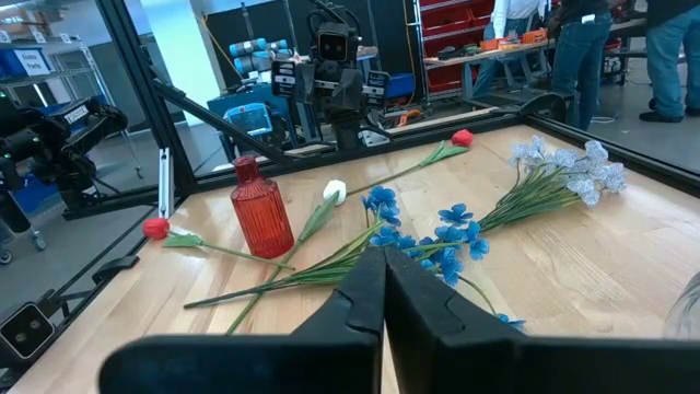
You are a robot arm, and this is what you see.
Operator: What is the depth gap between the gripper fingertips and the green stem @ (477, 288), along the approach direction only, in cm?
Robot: Roughly 18.3cm.
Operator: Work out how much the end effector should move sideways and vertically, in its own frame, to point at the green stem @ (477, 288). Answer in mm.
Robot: Shift 108mm to the right and 138mm down.
